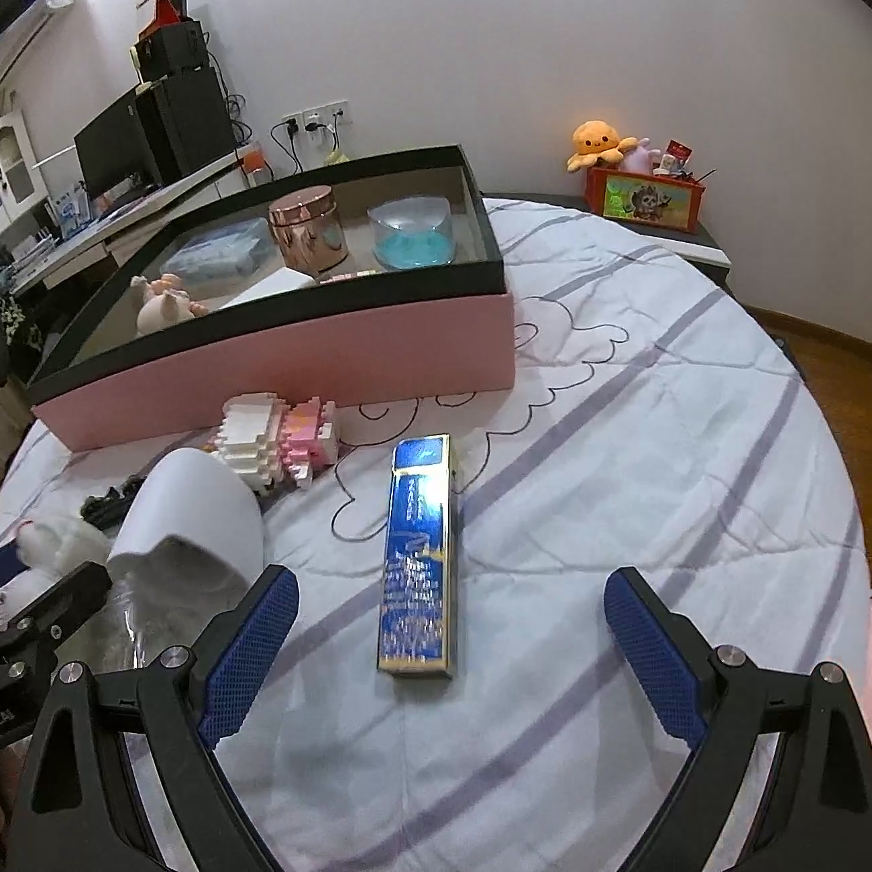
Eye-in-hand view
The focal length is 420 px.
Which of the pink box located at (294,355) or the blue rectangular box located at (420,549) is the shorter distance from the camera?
the blue rectangular box
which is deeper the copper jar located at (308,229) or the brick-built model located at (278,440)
the copper jar
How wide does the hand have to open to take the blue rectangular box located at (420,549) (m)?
0.020 m
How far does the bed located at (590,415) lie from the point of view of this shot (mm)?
156 mm
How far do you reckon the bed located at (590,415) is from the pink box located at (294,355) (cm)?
11.9 cm
